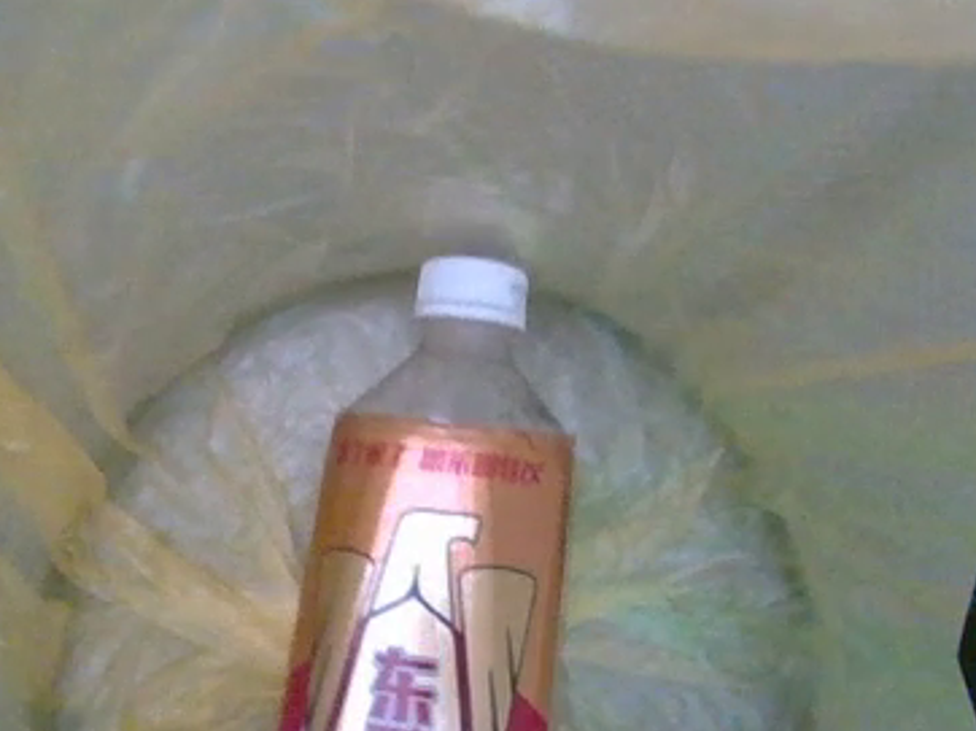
In the plane normal to the approach direction, the tool must move to align with the bottle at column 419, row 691 by 0.004m left and 0.091m down.
The gripper's remaining advance to be level with the bottle is 0.067m.
